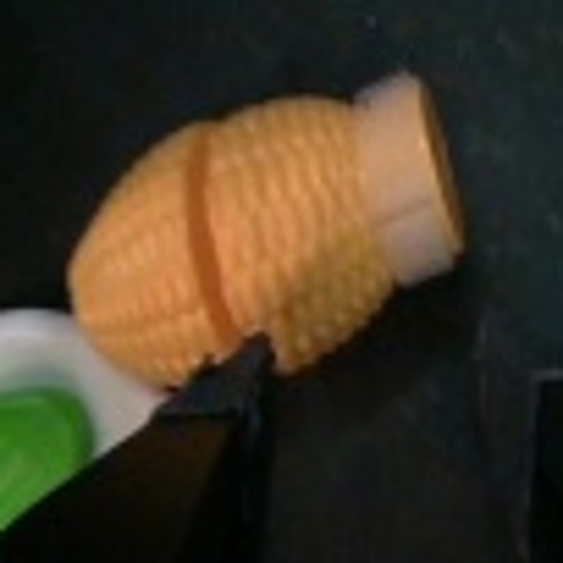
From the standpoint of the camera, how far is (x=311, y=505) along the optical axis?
0.18m

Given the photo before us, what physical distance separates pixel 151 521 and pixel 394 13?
4.58 inches

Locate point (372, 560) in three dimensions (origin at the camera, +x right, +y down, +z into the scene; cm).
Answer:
(1.9, 4.3, 18.0)

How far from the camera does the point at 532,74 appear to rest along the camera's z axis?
17.3 centimetres

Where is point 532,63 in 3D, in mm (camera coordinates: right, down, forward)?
(51, -33, 173)

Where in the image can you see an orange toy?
(273, 218)

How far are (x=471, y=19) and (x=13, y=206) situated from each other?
4.35 inches

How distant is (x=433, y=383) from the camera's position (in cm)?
17.8

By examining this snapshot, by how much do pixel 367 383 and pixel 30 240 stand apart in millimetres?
84

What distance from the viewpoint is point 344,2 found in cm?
18.6

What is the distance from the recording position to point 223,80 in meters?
0.19

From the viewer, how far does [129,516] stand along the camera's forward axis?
0.09 m

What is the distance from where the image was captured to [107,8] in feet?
0.66

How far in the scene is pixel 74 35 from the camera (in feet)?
0.67
